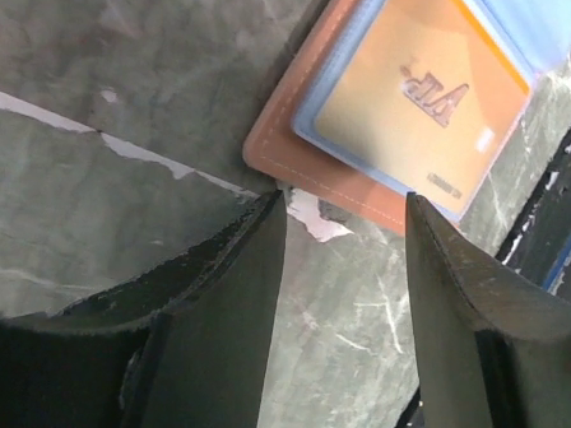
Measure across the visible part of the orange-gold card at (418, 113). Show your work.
True size ≈ 5.4 cm
Opposite edges: (384, 172), (475, 17)
Apparent size = √((475 - 384)² + (172 - 17)²) = 180 px
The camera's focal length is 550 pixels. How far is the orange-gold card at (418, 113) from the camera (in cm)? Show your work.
Depth = focal length × true size / apparent size = 550 × 5.4 / 180 = 16.5 cm
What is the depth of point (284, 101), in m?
0.14
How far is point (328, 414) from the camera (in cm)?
21.3
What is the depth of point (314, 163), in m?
0.15
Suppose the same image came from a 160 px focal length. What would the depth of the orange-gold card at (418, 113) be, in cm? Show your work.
Depth = focal length × true size / apparent size = 160 × 5.4 / 180 = 4.8 cm
